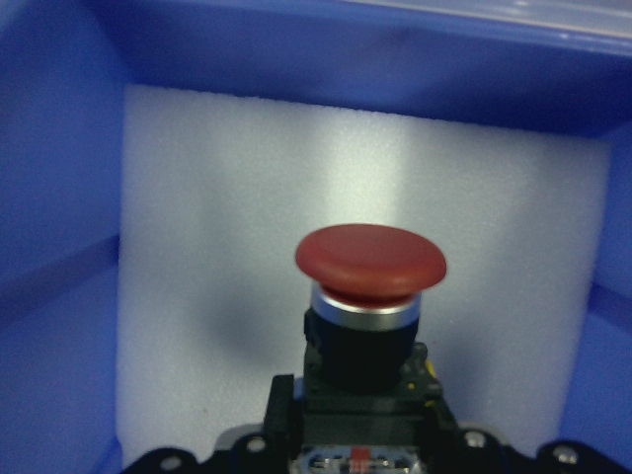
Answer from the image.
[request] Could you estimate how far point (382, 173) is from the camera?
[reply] The distance from the camera to point (382, 173) is 16.7 centimeters.
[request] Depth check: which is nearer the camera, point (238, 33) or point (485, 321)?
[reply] Of the two, point (238, 33) and point (485, 321), the one nearest the camera is point (238, 33).
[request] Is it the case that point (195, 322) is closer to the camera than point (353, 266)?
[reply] No
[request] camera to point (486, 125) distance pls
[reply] Point (486, 125) sits 16.6 centimeters from the camera.
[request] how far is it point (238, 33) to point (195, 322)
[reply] The segment joining point (238, 33) and point (195, 322) has a length of 10.4 centimeters.
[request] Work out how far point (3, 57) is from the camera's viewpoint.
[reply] Along the camera's viewing axis, point (3, 57) is 10.3 centimeters out.
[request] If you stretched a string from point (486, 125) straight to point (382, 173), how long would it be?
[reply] Point (382, 173) lies at a distance from point (486, 125) of about 4.1 centimeters.
